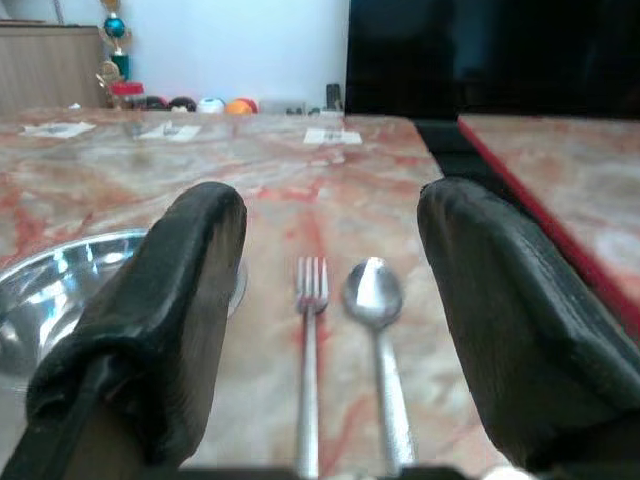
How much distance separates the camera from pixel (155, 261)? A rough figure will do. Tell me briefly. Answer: Maybe 6cm.
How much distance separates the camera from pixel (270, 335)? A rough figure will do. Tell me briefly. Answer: Maybe 28cm.
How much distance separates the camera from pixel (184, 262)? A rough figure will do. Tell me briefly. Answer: Maybe 6cm.
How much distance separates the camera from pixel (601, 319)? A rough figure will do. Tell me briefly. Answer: Maybe 6cm.
